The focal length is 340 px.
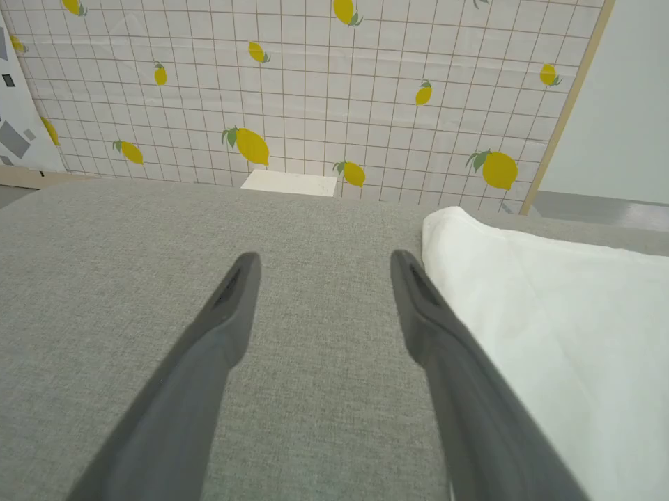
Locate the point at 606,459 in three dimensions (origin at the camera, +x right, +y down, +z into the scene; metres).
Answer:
(0.120, 0.092, 0.155)

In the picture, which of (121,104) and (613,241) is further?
(121,104)

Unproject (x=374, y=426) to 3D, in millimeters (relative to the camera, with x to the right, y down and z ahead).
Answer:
(18, 82, 163)

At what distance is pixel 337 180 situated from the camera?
87.7cm

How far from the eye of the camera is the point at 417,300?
10.4 centimetres

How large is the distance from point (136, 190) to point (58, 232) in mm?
90

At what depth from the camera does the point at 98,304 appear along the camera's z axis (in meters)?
0.215

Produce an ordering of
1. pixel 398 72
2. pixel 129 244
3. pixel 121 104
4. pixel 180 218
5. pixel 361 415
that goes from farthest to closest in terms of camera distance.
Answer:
pixel 121 104 → pixel 398 72 → pixel 180 218 → pixel 129 244 → pixel 361 415

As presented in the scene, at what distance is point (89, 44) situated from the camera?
28.43 inches

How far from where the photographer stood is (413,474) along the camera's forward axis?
14.8 centimetres

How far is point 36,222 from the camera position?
30.0 centimetres

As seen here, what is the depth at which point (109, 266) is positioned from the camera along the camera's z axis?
0.805ft

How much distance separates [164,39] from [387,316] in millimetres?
812

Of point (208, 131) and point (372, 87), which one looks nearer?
point (372, 87)

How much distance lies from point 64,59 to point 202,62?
353mm

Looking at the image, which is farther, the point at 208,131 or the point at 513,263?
the point at 208,131

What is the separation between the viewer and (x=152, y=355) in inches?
7.32

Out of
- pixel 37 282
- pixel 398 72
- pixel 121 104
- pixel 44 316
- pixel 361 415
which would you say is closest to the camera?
pixel 361 415

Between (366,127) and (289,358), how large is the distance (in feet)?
2.287

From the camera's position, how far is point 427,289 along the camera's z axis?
10.6 cm

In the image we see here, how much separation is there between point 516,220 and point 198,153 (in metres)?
0.785

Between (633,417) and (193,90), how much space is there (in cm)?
89.3

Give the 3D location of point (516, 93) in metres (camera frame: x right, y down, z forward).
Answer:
(0.376, -0.326, 0.714)
